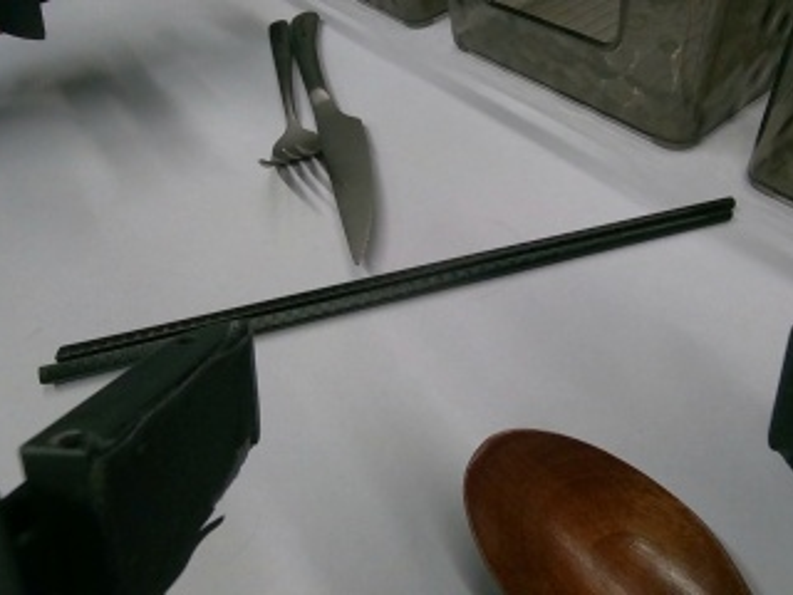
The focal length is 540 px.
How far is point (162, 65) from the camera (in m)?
0.333
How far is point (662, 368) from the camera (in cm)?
15.1
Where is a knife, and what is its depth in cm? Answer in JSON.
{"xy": [340, 130], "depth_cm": 24.5}
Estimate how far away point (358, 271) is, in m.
0.193
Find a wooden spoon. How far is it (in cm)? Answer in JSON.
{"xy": [583, 529], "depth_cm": 11.3}
